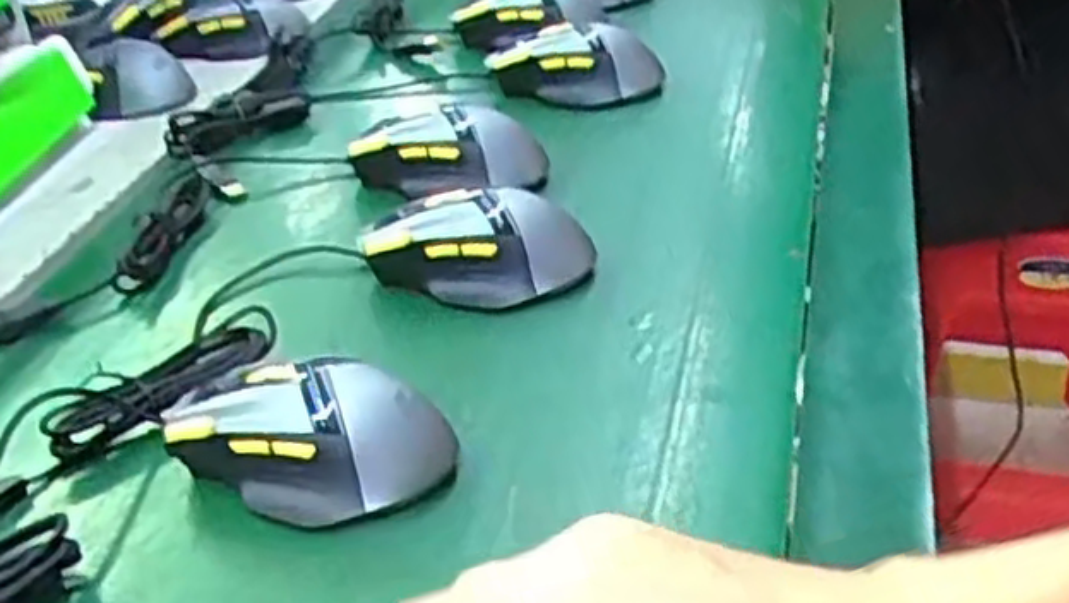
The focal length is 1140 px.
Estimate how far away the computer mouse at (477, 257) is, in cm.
57.8
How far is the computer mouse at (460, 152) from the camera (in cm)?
67.0
